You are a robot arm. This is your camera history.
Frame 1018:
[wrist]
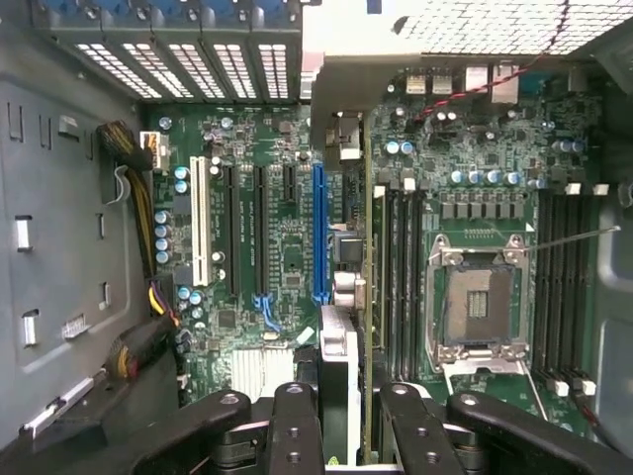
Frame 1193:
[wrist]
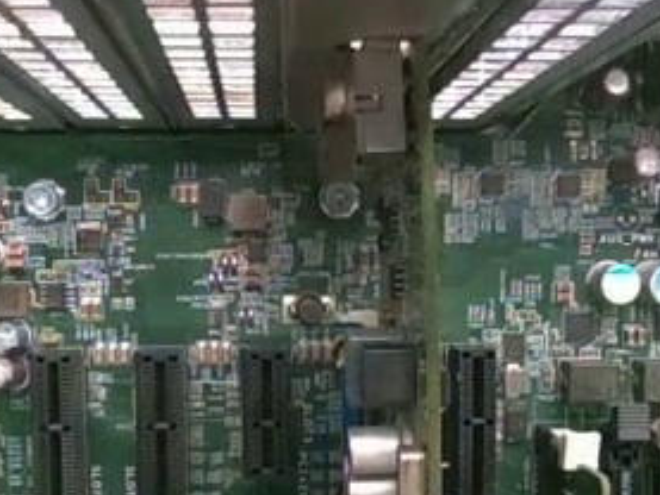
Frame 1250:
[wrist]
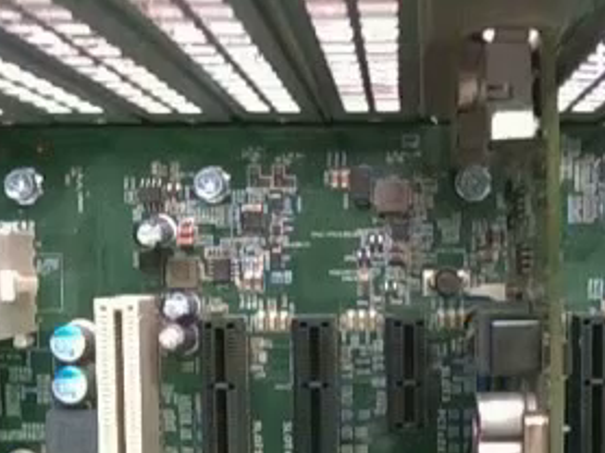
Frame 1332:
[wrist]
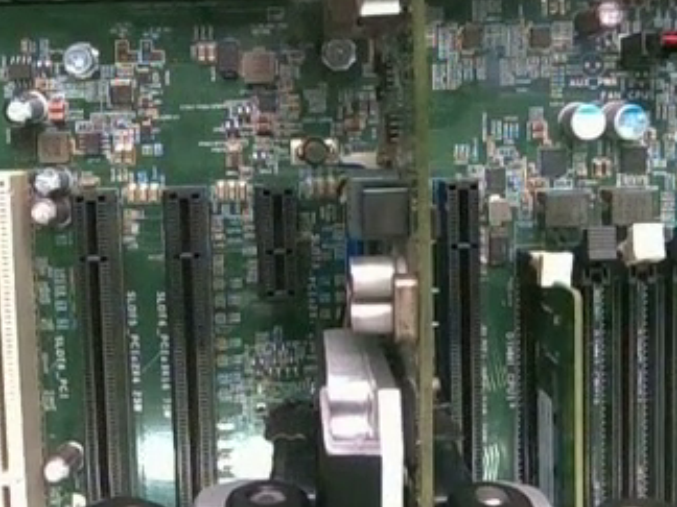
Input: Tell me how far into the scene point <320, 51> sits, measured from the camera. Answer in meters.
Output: ~0.185 metres.
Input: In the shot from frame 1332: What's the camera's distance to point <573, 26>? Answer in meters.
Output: ~0.188 metres.
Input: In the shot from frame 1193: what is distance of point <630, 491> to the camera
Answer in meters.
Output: ~0.191 metres.
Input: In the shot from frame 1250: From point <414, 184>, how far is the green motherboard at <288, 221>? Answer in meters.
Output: ~0.030 metres.
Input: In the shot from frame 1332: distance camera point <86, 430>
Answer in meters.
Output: ~0.193 metres.
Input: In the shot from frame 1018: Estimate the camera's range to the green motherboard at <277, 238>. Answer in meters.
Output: ~0.276 metres.
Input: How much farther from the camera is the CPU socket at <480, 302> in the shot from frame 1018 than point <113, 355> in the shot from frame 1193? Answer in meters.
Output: 0.099 metres.
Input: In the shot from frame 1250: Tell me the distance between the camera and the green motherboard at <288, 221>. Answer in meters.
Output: ~0.198 metres.
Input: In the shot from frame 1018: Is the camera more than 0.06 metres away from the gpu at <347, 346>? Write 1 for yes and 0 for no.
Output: 1
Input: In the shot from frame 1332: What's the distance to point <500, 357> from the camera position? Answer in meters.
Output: ~0.199 metres.
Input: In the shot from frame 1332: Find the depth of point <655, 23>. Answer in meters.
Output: ~0.189 metres.
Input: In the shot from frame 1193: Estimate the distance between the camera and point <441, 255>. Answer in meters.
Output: ~0.192 metres.
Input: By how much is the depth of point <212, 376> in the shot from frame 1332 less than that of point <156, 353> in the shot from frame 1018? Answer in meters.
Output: 0.041 metres.
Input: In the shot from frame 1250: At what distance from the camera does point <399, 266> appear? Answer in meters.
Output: ~0.194 metres.
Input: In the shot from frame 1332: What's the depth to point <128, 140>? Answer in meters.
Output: ~0.186 metres.
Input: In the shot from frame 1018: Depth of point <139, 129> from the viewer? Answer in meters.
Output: ~0.263 metres.
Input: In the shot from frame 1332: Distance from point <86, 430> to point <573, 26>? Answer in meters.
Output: ~0.147 metres.
